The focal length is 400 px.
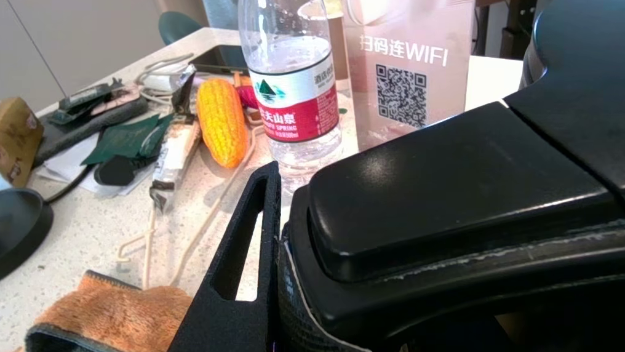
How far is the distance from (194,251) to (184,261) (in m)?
0.013

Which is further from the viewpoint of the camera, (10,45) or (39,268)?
(10,45)

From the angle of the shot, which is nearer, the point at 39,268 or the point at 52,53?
the point at 39,268

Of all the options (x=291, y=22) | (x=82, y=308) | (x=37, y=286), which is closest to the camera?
(x=82, y=308)

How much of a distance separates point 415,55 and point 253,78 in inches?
4.47

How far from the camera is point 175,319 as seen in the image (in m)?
0.219

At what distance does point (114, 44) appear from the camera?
172.1cm

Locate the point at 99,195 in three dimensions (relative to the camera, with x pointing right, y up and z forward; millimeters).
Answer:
(-222, -20, 403)

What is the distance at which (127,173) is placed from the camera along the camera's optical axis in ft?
1.323

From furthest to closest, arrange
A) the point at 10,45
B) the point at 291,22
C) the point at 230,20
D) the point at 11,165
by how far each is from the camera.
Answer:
the point at 10,45 > the point at 230,20 > the point at 11,165 > the point at 291,22

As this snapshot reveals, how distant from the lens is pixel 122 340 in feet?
0.679

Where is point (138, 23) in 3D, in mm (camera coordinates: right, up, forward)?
(-785, 688, 1784)

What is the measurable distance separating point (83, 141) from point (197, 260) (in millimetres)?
296

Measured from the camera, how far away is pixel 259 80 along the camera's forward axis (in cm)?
28.6

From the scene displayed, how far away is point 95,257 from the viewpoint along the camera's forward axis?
331mm

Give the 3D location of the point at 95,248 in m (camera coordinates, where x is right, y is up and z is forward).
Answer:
(-0.193, -0.065, 0.340)

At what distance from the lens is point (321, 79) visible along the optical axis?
28.7 centimetres

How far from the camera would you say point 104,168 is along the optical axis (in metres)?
0.391

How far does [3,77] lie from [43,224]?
1461 millimetres

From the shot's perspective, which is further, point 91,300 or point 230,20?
point 230,20

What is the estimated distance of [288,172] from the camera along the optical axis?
1.108 ft

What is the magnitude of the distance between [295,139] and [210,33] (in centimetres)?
58.9

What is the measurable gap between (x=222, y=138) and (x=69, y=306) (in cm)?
21.9
